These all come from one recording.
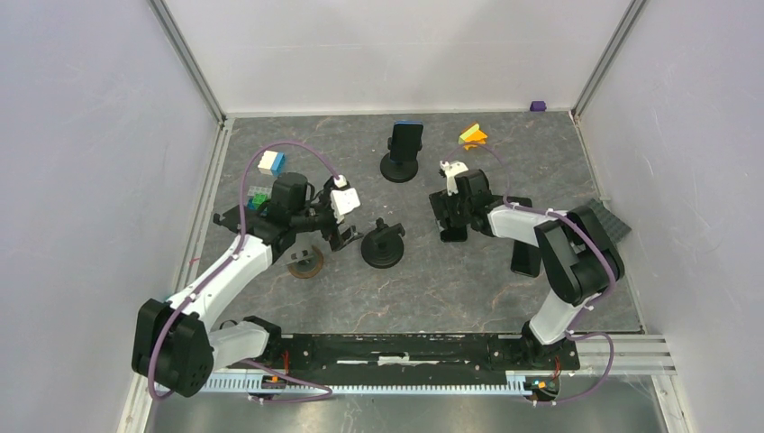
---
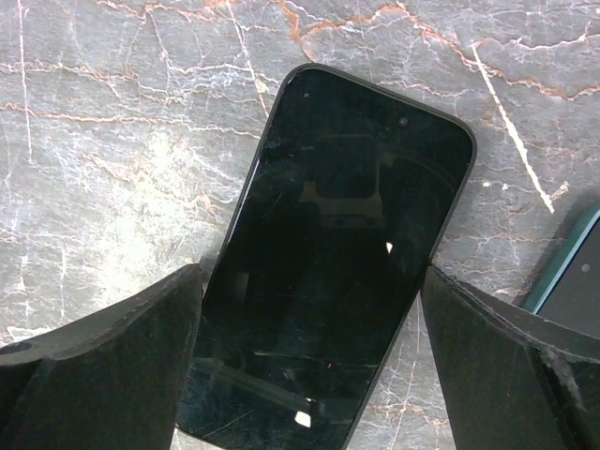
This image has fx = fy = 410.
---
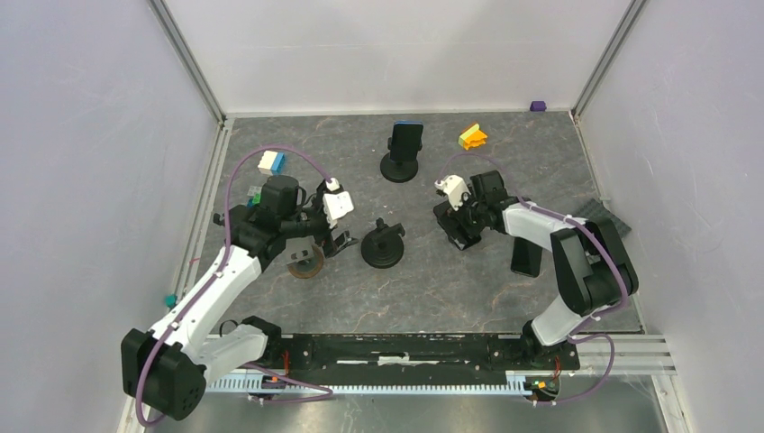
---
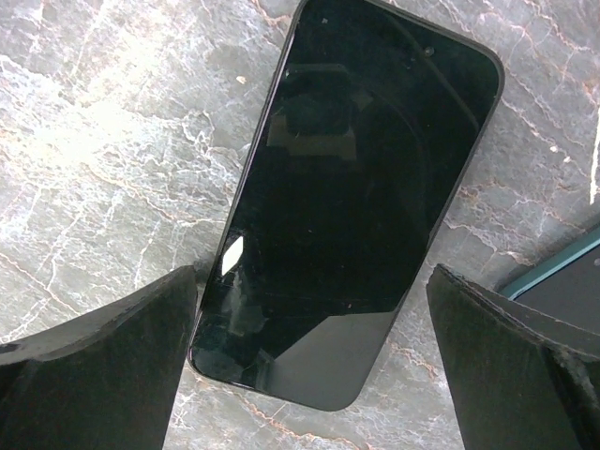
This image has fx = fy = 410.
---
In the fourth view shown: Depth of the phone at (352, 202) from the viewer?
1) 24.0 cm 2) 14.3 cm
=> 2
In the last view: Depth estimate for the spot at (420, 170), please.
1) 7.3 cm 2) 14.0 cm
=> 2
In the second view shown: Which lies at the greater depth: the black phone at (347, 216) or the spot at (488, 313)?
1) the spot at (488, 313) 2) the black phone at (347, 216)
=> 2
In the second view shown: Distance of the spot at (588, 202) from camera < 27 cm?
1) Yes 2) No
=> 1
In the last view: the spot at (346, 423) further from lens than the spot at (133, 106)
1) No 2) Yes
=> 2
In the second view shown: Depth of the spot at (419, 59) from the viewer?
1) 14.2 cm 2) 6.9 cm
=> 1
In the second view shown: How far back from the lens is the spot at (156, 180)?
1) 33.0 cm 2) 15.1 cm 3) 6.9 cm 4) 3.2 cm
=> 2
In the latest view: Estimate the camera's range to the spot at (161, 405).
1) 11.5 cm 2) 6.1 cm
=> 1
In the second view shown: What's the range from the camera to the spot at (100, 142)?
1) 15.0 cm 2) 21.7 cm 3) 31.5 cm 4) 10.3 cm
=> 1
